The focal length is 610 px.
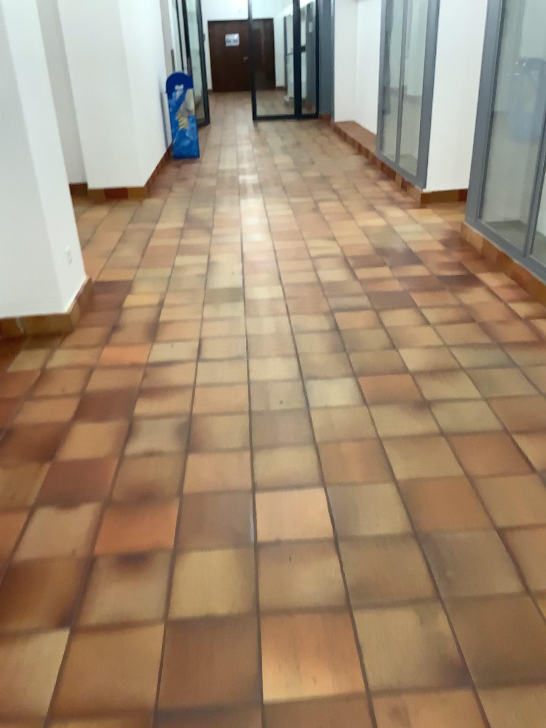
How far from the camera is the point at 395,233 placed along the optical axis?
4867 mm

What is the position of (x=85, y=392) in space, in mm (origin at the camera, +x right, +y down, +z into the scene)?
(-850, 166, 2783)

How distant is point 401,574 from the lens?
1758 mm

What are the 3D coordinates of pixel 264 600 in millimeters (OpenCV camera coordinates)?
(-20, 677, 1694)

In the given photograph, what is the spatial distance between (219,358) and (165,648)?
165 centimetres

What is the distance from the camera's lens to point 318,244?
467cm

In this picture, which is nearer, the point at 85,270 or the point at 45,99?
the point at 45,99

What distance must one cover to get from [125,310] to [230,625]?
239cm

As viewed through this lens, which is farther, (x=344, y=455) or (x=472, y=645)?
(x=344, y=455)

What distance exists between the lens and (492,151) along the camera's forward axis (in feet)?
14.6

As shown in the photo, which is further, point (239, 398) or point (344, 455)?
point (239, 398)

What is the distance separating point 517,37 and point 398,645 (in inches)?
160

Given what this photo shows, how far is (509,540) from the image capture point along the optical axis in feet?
6.10

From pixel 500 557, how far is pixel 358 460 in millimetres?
610

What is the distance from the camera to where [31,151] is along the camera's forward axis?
3057mm

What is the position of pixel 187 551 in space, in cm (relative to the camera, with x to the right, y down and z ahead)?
(-26, 60, 187)

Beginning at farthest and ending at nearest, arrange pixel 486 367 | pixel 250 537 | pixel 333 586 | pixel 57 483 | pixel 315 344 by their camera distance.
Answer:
pixel 315 344 > pixel 486 367 > pixel 57 483 > pixel 250 537 > pixel 333 586

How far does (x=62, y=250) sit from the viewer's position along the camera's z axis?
3418mm

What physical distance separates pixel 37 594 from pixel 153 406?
103 centimetres

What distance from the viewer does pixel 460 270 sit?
4.09 m

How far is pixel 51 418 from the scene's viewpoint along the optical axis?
261 centimetres

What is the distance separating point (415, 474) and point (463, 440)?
0.99ft

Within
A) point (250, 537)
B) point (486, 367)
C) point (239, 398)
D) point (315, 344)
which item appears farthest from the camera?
point (315, 344)
